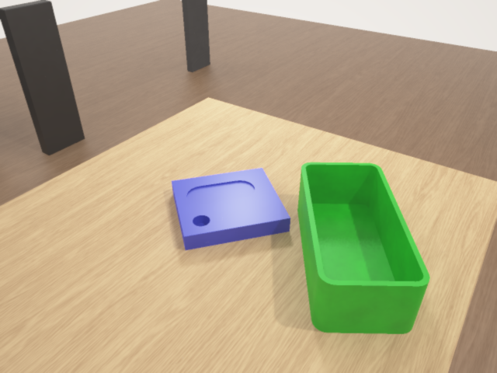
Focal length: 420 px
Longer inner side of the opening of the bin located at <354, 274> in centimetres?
25 cm
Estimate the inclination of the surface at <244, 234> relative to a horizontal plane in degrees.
90 deg
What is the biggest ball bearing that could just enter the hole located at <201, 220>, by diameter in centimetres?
3 cm
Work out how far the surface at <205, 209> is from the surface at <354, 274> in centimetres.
25 cm
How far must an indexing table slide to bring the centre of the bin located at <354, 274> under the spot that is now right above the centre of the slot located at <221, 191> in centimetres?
23 cm
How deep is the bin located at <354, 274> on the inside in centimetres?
8 cm
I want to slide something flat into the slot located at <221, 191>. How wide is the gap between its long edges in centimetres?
5 cm
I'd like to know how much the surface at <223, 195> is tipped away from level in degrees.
0 deg
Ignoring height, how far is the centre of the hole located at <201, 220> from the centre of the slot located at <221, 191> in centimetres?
8 cm
